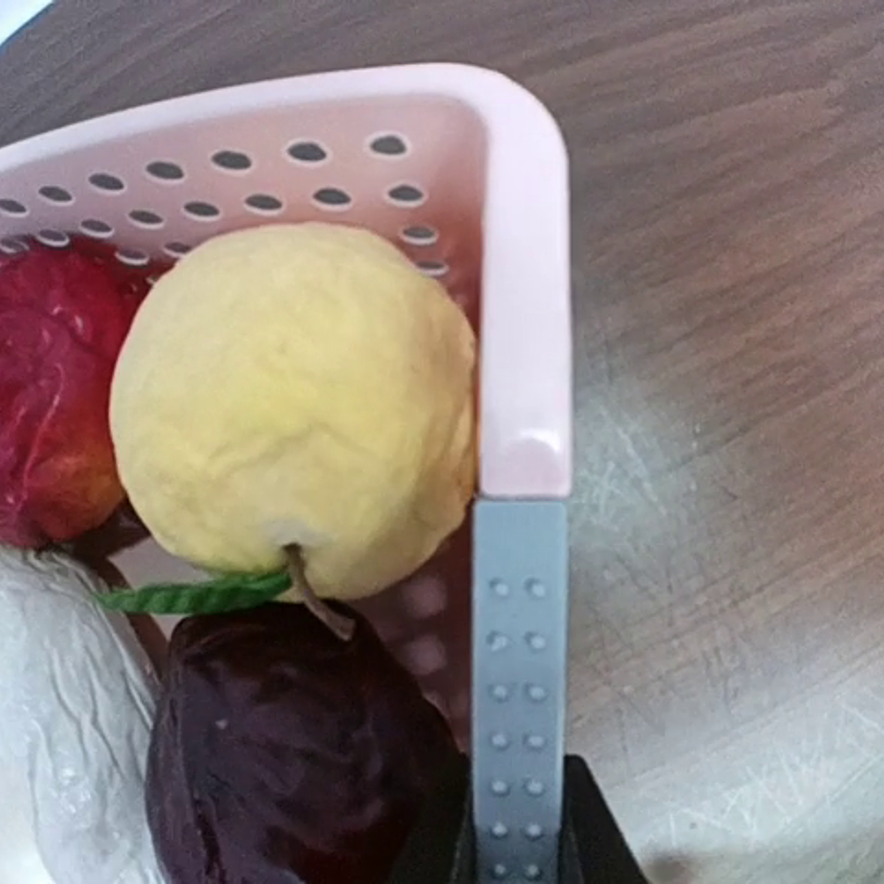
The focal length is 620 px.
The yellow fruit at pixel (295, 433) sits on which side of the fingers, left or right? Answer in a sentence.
To reach the yellow fruit at pixel (295, 433), the hand has to go left.

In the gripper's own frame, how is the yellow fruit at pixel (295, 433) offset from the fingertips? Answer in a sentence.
Using the gripper's own axes, the move from the fingertips to the yellow fruit at pixel (295, 433) is 0.032 m to the left, 0.055 m up and 0.015 m forward.

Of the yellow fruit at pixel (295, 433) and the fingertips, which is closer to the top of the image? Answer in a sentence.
The yellow fruit at pixel (295, 433) is nearer the top of the image than the fingertips.

